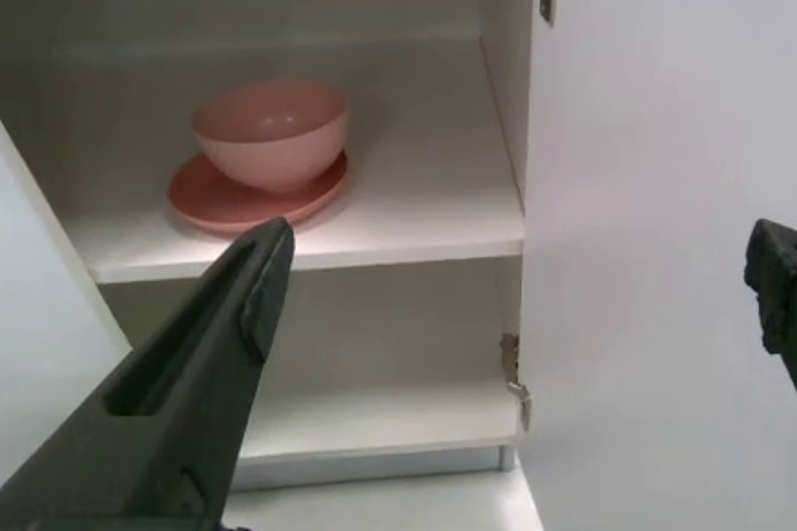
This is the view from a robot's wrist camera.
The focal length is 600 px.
(1) I need the width of the pink bowl @ column 239, row 126. (Unit: cm) Just the number.
Solution: 13.2
(2) Q: distance between the pink bowl @ column 239, row 126 and the smaller pink dish @ column 223, row 207? (Unit: cm) Just the number.
Solution: 10.2
(3) Tell me the distance between the camera and the pink bowl @ column 239, row 126. (Unit: cm) Just the number.
Solution: 57.9
(4) What is the distance between the camera and the smaller pink dish @ column 223, row 207? (Unit: cm) Just the number.
Solution: 52.1
